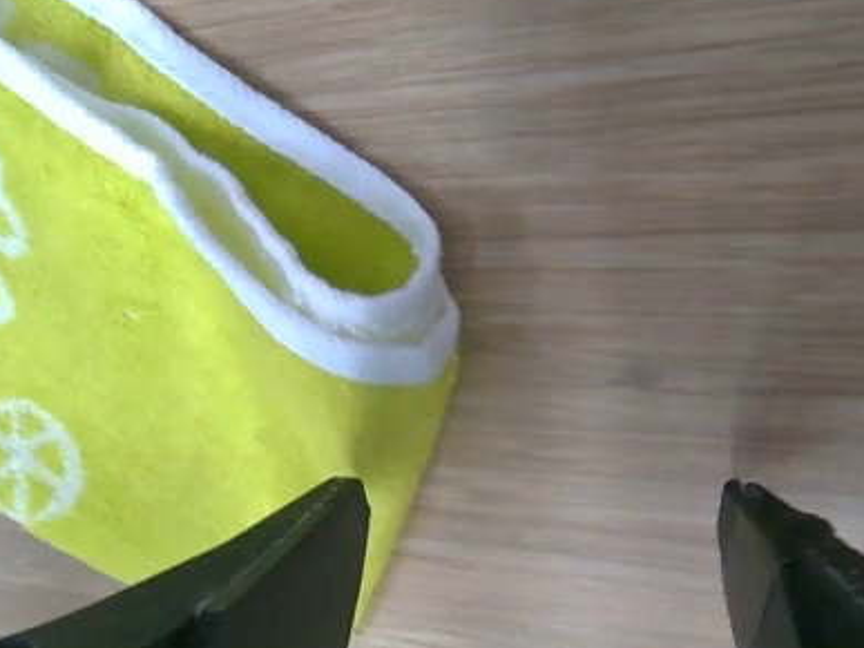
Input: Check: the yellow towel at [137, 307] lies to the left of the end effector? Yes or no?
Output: Yes.
